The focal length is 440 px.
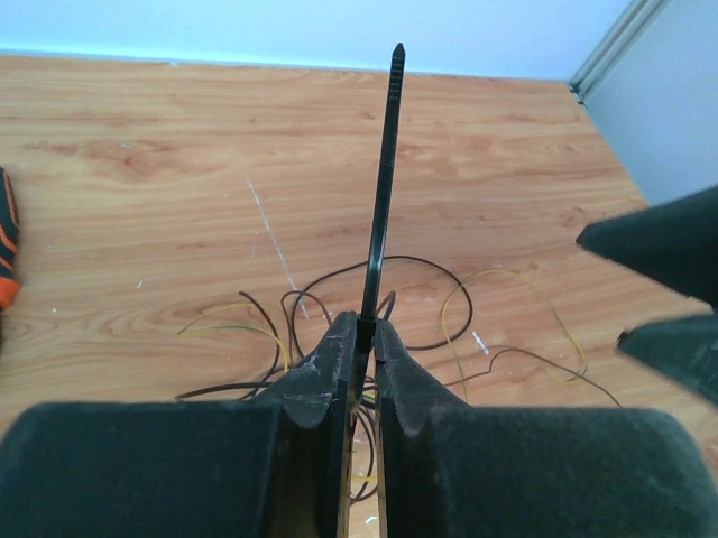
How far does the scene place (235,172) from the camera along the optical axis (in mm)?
463

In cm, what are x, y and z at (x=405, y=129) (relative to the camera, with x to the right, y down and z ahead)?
(5.2, -18.8, 57.3)

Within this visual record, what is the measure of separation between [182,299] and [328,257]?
14.2 cm

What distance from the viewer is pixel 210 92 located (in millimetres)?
511

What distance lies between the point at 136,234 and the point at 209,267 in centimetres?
7.2

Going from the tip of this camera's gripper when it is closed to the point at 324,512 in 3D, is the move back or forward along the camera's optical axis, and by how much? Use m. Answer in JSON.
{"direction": "back", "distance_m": 0.090}

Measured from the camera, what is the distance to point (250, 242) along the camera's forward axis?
1.396 feet

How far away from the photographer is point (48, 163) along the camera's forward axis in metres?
0.408

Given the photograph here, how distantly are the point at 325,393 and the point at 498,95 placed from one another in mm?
695

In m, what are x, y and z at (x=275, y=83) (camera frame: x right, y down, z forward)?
(-0.114, -0.239, 0.550)

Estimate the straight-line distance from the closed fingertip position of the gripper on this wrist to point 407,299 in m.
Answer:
0.297

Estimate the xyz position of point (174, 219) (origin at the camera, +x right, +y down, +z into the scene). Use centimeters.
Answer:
(-18.3, -5.1, 41.6)

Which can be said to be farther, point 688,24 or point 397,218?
point 688,24

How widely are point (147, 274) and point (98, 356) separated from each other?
0.263 ft

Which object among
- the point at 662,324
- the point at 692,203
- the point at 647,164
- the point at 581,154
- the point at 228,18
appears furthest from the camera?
the point at 647,164

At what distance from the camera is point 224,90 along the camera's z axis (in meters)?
0.519

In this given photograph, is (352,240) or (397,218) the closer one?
(352,240)

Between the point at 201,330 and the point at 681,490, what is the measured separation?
1.241 feet

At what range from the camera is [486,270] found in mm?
490

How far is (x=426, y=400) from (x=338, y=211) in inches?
16.03

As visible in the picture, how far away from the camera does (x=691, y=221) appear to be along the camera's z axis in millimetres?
199

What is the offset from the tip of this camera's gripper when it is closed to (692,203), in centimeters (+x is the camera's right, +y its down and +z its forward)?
(15.1, -5.0, 4.9)

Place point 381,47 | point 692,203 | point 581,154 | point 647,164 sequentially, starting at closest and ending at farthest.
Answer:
point 692,203, point 381,47, point 581,154, point 647,164

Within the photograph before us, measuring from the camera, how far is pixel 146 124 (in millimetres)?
462

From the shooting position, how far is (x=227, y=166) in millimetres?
463

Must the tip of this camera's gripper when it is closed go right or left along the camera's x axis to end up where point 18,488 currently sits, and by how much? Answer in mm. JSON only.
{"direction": "left", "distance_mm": 24}

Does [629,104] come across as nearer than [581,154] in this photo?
No
